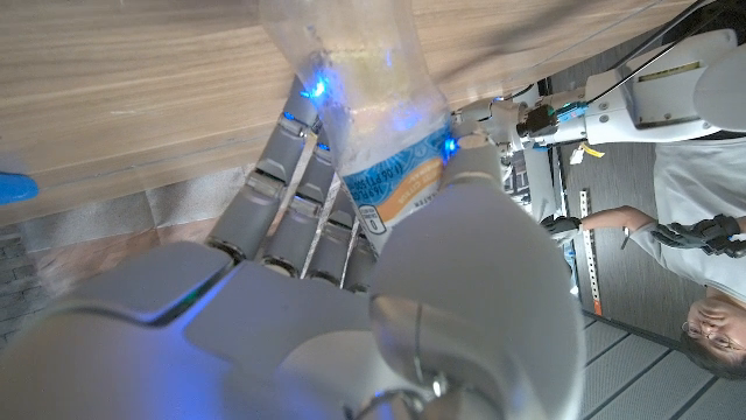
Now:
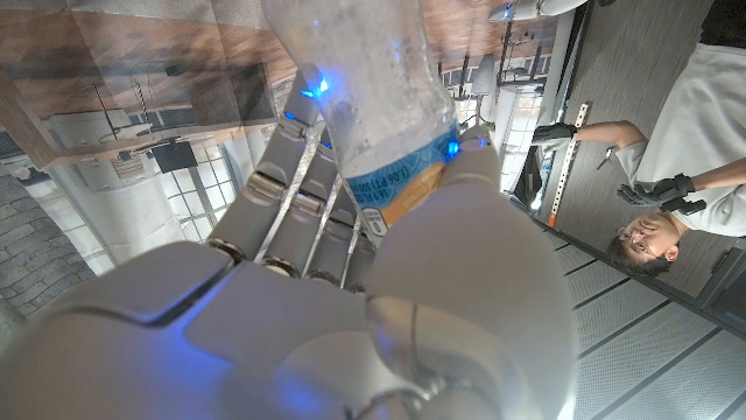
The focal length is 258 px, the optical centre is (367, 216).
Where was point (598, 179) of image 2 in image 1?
[628, 257]
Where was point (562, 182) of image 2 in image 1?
[592, 266]
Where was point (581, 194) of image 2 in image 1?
[616, 275]
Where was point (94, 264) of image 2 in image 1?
out of view
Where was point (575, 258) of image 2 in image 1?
[643, 351]
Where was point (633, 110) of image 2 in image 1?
[630, 190]
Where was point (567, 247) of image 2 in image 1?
[628, 337]
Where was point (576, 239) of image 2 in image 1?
[635, 327]
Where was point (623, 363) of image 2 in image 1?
out of view
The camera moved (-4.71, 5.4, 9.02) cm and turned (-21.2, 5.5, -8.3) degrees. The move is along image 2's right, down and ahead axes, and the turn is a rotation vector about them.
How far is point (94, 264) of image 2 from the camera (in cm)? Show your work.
Same point in image 1: out of view, so can't triangulate
Depth by eye ~ 63.2 cm
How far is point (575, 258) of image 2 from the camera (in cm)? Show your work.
Same point in image 1: (643, 351)
Lens distortion: small, but non-square pixels can throw off triangulation
Depth by eye ~ 186.3 cm
